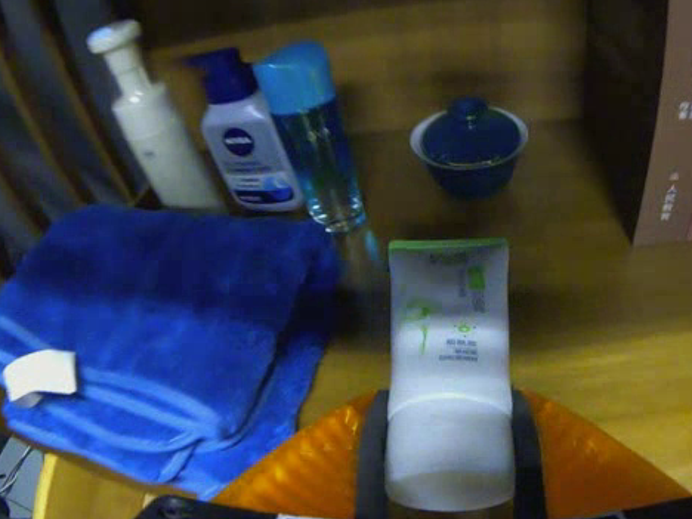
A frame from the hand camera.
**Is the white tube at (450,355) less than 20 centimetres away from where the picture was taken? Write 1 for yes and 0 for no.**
1

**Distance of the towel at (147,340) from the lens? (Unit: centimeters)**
21.1

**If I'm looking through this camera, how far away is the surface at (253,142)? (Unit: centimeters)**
31.1

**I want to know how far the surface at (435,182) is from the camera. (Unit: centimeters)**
34.5

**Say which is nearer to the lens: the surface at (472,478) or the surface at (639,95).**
surface at (472,478)

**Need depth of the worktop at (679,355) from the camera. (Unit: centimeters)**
19.4

